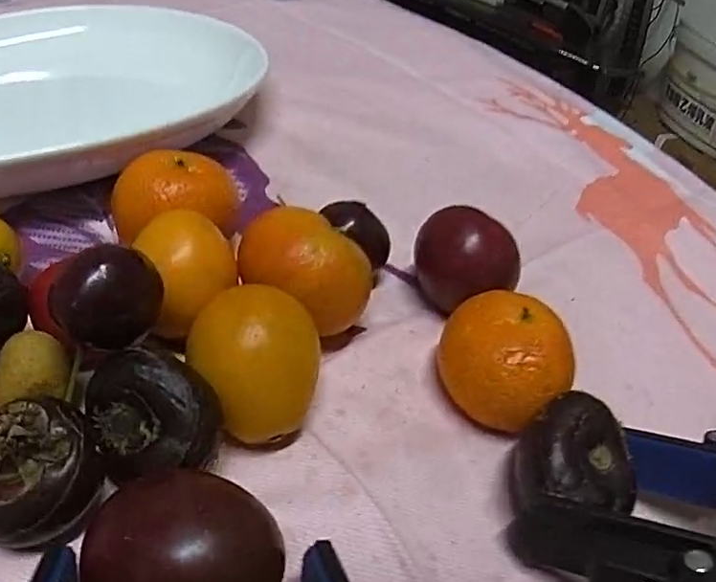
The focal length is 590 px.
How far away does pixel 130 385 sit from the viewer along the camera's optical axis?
0.423ft

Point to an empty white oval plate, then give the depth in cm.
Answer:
(33, 99), 29.0 cm

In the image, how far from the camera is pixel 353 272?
0.178 m

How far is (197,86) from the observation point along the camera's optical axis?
322mm

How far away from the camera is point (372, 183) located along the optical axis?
0.279 metres

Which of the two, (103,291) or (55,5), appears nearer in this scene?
(103,291)

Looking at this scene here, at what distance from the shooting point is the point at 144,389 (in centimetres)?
12.8

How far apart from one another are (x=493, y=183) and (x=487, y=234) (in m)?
0.113

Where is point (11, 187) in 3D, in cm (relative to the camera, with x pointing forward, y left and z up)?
(19.2, 12.6, 4.5)

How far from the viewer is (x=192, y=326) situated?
149 millimetres

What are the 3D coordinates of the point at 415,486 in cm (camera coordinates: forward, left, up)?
(15.5, -1.7, -5.2)

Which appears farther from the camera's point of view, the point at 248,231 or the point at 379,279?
the point at 379,279

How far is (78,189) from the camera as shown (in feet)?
0.756

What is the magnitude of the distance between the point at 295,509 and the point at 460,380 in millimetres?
63

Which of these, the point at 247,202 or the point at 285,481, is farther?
the point at 247,202

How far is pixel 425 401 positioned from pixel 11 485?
0.122 m

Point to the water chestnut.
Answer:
[574,453]

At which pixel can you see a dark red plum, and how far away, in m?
[182, 567], 0.093 m

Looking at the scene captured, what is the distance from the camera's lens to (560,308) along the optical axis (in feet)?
0.770

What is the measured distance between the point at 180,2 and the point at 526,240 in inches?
15.78
